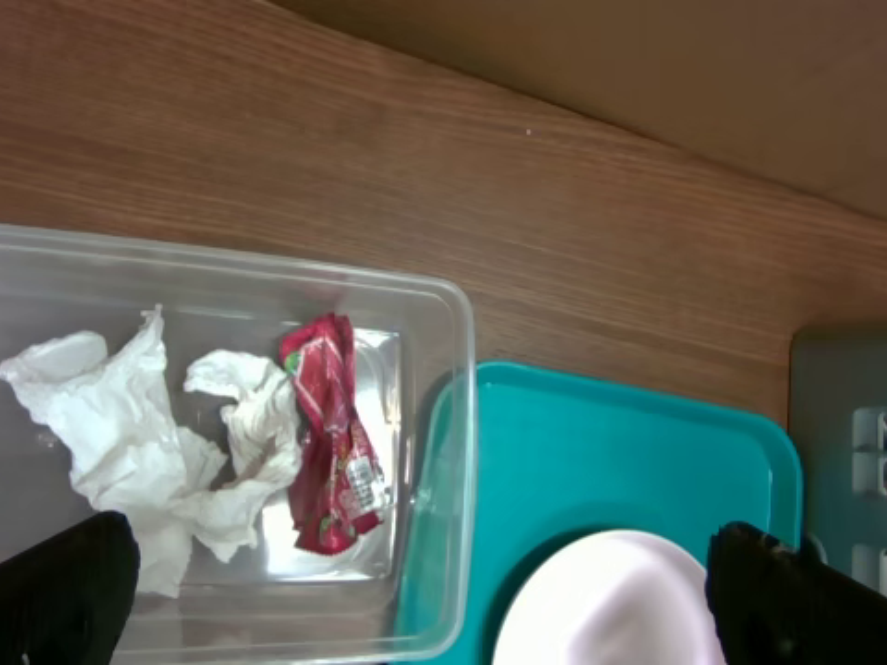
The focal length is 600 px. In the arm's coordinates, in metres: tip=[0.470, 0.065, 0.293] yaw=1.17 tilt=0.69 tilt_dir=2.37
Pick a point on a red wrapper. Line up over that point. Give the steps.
Red wrapper: pixel (339, 488)
Going straight down, the gripper lands at: (295, 469)
Gap right in the picture ≈ 0.025 m
Gap up in the picture ≈ -0.010 m
Picture right, in the arm's axes = (cos(yaw), sin(yaw)) = (cos(1.17), sin(1.17)) = (0.390, 0.921)
Picture up, in the arm's axes = (-sin(yaw), cos(yaw)) = (-0.921, 0.390)
Move = gap right × picture right + gap up × picture up = 0.025 × (0.390, 0.921) + (-0.010) × (-0.921, 0.390) = (0.019, 0.019) m
Goal = tip + move = (0.470, 0.065) + (0.019, 0.019) = (0.489, 0.084) m
Distance to move = √(0.019² + 0.019²) = 0.027 m
Lined up already (within 0.02 m)? 0.027 ≥ 0.02, so no
